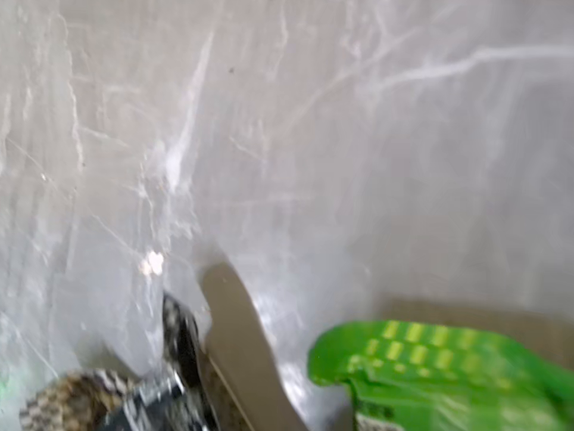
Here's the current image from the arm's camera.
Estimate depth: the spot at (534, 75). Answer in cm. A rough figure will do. Approx. 10 centimetres
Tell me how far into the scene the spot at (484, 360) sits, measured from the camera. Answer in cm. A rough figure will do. Approx. 9 centimetres
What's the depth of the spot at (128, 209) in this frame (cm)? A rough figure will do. Approx. 13 centimetres
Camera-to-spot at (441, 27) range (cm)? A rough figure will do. Approx. 10 centimetres
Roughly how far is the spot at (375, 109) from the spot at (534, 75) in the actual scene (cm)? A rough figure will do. Approx. 3 centimetres
